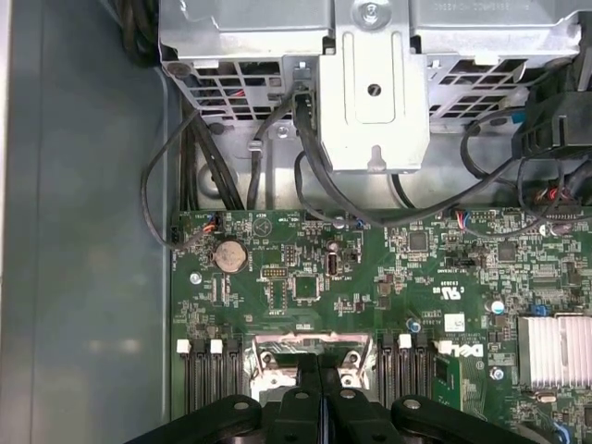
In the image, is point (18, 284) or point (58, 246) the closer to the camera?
point (18, 284)

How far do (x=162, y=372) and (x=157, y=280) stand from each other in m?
0.059

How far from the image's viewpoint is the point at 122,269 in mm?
179

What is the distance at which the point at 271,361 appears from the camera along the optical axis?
0.760ft

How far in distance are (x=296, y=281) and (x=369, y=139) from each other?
0.112 meters

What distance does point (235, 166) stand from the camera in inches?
10.27

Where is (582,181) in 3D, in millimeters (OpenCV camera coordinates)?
(197, -30, 248)

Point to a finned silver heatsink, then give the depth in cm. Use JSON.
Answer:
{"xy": [554, 350], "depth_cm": 22.6}

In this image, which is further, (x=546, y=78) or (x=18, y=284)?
(x=546, y=78)

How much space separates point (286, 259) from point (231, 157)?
8.3 cm

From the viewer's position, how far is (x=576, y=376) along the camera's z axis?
0.742 ft

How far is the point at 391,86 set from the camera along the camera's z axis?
163mm

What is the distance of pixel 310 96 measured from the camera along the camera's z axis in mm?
183

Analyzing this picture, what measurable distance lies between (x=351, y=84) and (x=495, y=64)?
71 mm

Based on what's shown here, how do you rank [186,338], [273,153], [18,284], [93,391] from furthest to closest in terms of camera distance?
1. [273,153]
2. [186,338]
3. [93,391]
4. [18,284]

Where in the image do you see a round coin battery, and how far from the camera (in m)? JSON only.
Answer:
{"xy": [229, 256], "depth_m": 0.235}

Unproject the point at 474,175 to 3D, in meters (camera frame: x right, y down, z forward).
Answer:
(0.115, -0.032, 0.232)

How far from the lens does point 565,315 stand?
23.0 centimetres

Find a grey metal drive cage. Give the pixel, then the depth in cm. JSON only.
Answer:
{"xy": [375, 83], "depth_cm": 16.3}

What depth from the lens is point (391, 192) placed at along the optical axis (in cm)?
25.4
